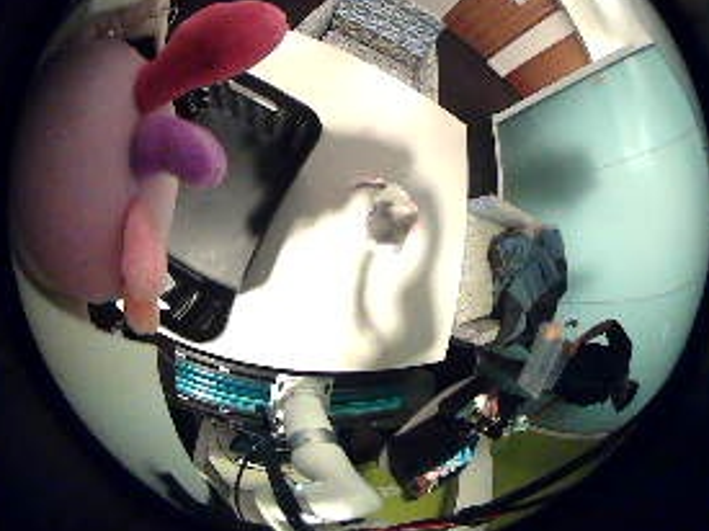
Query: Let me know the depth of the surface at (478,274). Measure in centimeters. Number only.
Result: 105.2
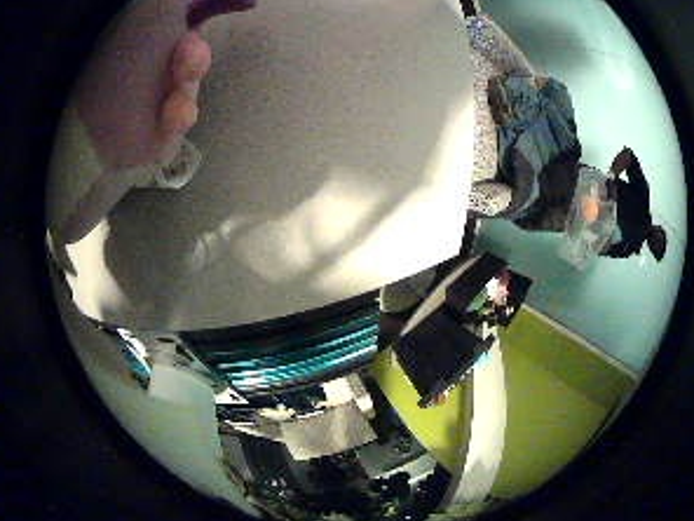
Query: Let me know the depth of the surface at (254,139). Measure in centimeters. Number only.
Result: 6.6
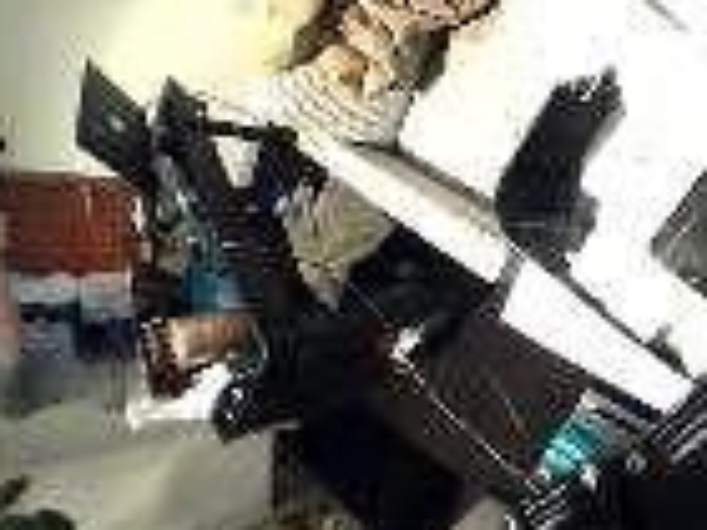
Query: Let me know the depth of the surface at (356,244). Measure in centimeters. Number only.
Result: 128.2
